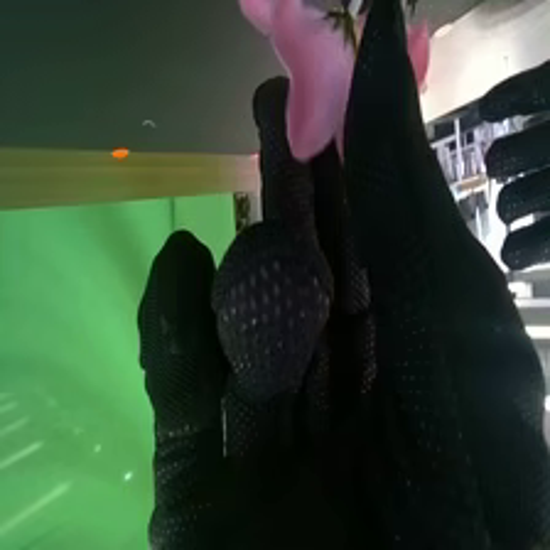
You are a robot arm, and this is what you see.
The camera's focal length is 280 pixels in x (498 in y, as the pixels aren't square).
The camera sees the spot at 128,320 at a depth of 38.2 inches.
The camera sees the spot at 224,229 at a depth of 49.4 inches.
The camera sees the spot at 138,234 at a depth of 40.0 inches.
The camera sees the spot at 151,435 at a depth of 39.6 inches.
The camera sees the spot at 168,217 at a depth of 44.0 inches.
